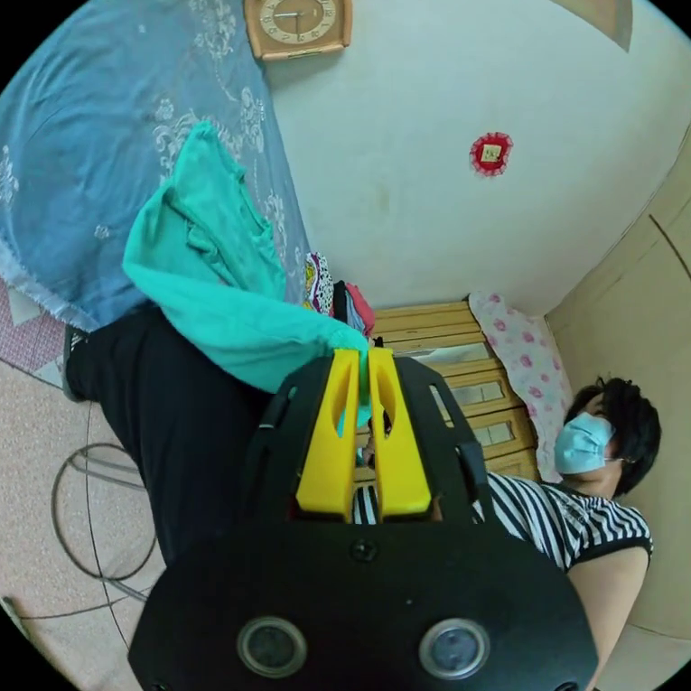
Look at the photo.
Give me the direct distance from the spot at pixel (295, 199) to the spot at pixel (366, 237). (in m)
0.65 m
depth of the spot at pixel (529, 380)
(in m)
2.08 m
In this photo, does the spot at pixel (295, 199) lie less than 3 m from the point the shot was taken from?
Yes
